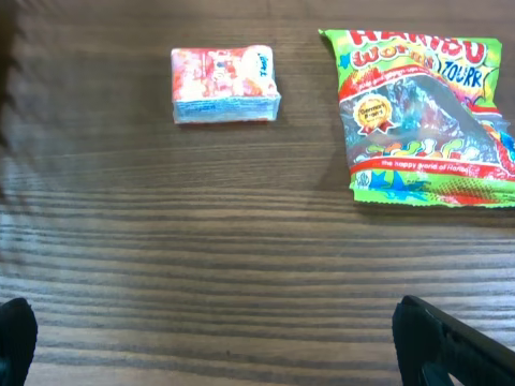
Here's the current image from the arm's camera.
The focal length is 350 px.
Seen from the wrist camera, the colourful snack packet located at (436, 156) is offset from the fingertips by 13.3 cm right.
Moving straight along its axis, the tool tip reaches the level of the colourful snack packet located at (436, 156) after 12.8 cm.
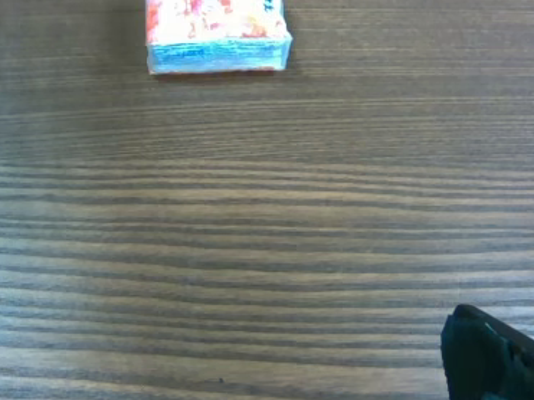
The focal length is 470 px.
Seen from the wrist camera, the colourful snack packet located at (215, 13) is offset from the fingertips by 0.4 cm right.
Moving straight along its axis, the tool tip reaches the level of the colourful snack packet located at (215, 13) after 17.8 cm.
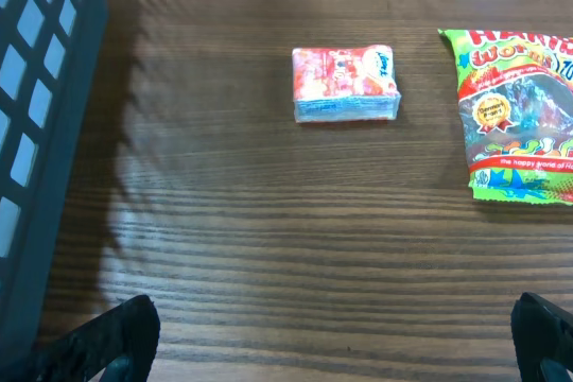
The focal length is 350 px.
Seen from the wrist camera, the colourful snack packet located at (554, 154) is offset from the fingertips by 13.3 cm right.
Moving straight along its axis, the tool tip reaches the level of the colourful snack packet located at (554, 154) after 12.8 cm.
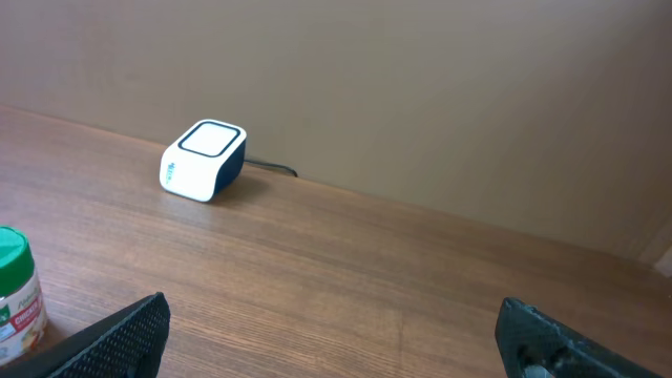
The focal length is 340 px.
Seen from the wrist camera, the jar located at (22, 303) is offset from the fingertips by 22.2 cm left.
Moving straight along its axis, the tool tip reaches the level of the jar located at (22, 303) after 11.1 cm.
